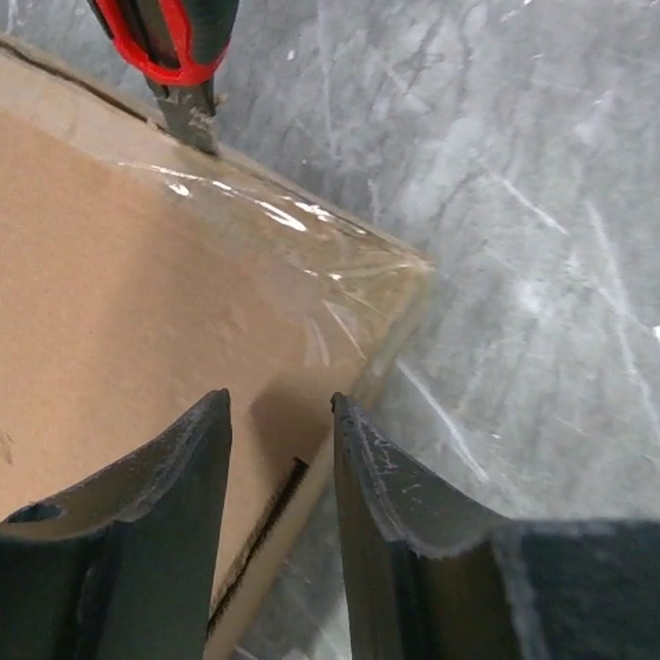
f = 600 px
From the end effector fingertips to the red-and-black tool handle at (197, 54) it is 82 mm.
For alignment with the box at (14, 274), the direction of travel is left.
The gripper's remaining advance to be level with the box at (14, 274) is 47 mm.
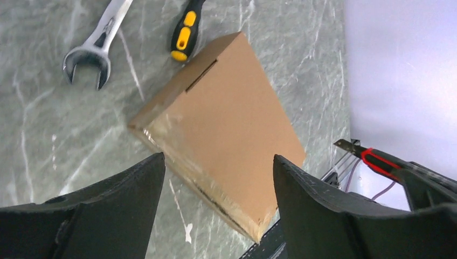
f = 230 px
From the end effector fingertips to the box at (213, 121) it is 138 mm.
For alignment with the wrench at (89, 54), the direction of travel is left.
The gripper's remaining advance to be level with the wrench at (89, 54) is 131 mm.
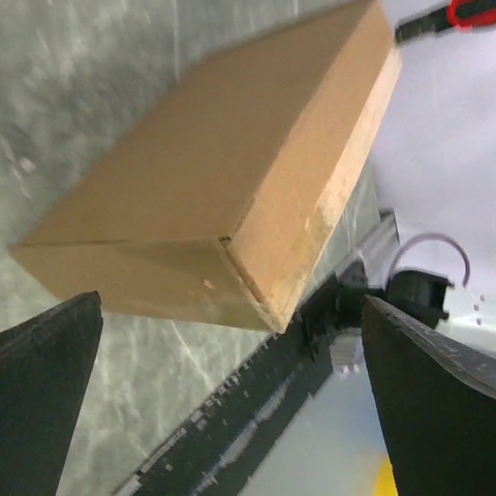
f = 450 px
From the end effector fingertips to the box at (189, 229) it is 57 mm.
